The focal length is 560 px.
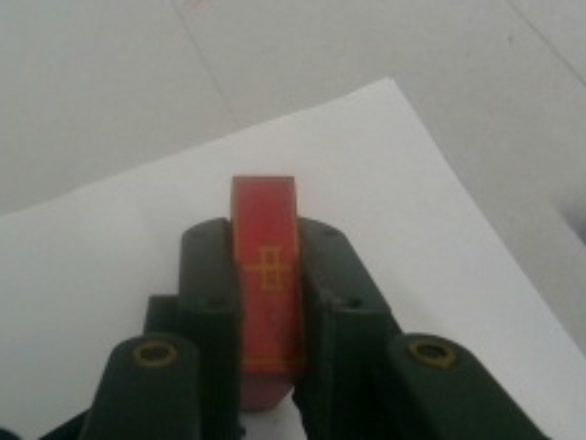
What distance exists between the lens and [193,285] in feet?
0.266

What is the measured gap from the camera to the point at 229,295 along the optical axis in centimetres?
7.9

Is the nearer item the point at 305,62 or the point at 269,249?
the point at 269,249

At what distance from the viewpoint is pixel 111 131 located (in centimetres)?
14.8

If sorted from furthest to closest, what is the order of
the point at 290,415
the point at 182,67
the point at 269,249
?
the point at 182,67, the point at 290,415, the point at 269,249

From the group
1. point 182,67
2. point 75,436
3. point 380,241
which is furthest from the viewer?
point 182,67

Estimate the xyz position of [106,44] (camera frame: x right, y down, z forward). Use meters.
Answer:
(-0.056, -0.053, 0.162)

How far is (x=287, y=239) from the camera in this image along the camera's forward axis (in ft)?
0.304

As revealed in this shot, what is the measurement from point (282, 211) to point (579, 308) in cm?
7.9

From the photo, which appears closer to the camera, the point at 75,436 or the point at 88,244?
the point at 75,436

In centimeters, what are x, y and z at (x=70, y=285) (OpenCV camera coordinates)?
(-5.3, 1.6, 12.7)

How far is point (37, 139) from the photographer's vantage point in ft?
0.476

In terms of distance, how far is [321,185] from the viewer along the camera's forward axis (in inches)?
5.68

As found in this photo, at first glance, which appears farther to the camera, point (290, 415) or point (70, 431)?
point (290, 415)

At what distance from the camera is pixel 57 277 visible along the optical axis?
127mm

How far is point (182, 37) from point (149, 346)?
0.392ft

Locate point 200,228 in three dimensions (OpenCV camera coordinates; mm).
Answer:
(-17, 2, 102)

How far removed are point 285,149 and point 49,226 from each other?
64 millimetres

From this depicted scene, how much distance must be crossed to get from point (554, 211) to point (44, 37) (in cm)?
14.9

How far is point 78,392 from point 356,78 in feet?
0.363

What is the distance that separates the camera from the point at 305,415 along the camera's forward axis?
0.083 metres

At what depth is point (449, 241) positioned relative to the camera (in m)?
0.140

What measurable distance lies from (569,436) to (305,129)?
9.2cm
